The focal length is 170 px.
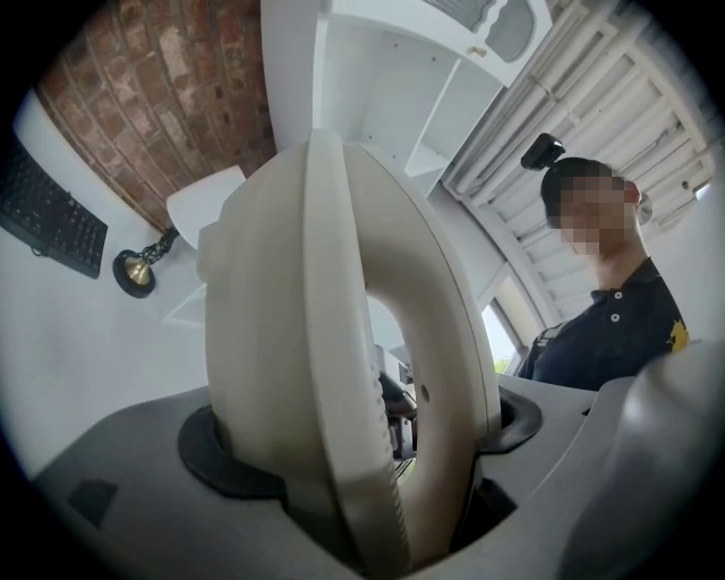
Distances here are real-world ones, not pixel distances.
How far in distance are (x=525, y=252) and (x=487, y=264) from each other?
1.678 ft

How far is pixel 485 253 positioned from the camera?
1373 millimetres

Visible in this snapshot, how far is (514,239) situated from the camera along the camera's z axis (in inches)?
52.83

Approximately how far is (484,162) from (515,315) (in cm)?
148.6

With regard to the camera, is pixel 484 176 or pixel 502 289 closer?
pixel 484 176

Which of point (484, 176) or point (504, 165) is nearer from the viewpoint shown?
point (504, 165)

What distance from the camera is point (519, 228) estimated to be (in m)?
1.292

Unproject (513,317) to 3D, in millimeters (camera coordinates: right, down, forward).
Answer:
(1562, 301, 1490)

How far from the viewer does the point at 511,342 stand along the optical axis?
158.5 centimetres

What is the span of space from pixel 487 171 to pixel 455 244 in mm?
674

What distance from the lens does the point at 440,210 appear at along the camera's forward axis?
54.77 inches

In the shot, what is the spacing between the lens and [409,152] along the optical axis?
0.438 metres

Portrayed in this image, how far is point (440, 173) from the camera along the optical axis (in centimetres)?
68.5

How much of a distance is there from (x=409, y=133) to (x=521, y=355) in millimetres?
2333

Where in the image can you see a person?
[613,330]

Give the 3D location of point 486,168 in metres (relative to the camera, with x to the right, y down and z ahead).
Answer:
(0.953, -0.973, 1.033)

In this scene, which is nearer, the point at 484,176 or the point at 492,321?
the point at 484,176

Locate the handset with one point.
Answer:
[327, 341]

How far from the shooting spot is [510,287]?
54.02 inches
